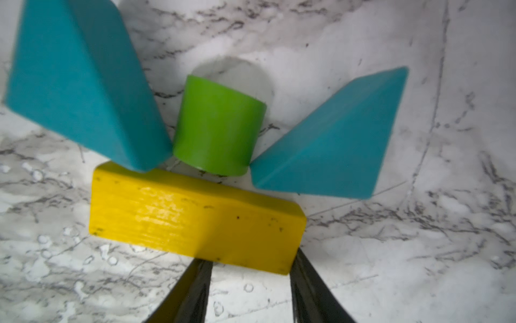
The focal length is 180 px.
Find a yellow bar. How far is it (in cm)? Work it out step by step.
Position in the image: (190, 218)
Opposite edges: (91, 195), (300, 240)
Size in the image = √((300 − 91)² + (240 − 195)²) = 214 px
Physical size ≈ 9.2 cm
Depth = focal length × physical size ÷ size in the image = 180 × 9.2 ÷ 214 = 7.7 cm
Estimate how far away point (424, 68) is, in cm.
8.1
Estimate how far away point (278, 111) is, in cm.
8.3
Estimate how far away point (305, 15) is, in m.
0.075
